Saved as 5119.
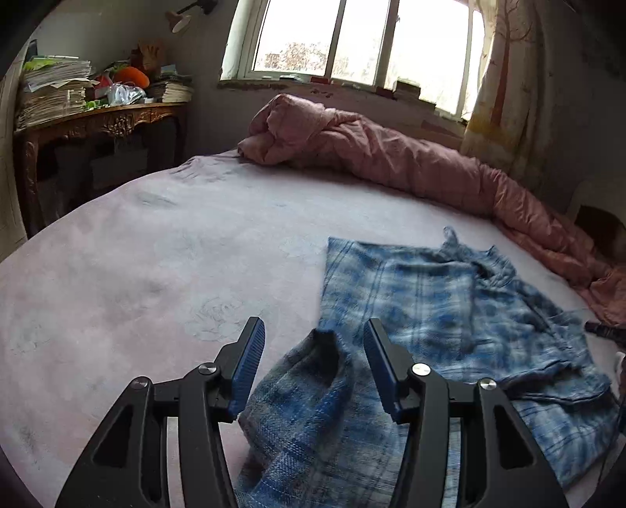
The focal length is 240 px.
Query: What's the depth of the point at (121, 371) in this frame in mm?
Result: 120
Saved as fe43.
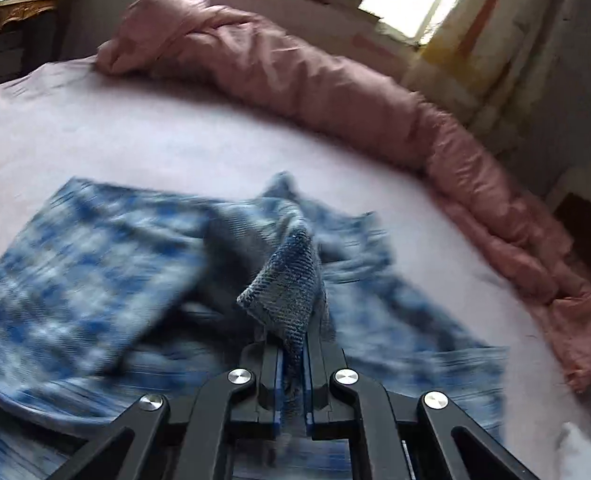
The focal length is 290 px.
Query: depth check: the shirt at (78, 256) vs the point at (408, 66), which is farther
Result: point at (408, 66)
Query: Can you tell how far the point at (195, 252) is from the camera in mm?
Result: 219
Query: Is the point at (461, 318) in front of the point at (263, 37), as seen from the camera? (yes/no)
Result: yes
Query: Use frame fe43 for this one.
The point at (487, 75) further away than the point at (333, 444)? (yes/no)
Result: yes
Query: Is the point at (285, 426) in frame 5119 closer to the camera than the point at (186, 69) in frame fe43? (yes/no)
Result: yes
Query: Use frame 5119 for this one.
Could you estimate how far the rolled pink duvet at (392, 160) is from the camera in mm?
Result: 683
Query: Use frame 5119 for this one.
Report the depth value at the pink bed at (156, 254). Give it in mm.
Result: 242
